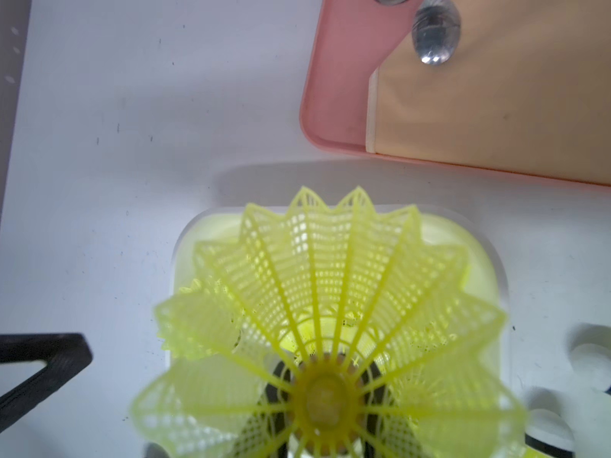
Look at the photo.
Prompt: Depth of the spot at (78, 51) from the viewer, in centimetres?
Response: That's 39.7cm.

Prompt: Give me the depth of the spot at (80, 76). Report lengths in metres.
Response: It's roughly 0.391m from the lens.

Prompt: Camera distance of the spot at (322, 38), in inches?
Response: Looks like 10.0in.

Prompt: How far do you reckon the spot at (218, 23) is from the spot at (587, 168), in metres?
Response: I'd say 0.382m.

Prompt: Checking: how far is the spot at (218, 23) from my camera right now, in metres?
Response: Its depth is about 0.308m.

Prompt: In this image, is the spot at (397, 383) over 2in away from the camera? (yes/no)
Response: yes

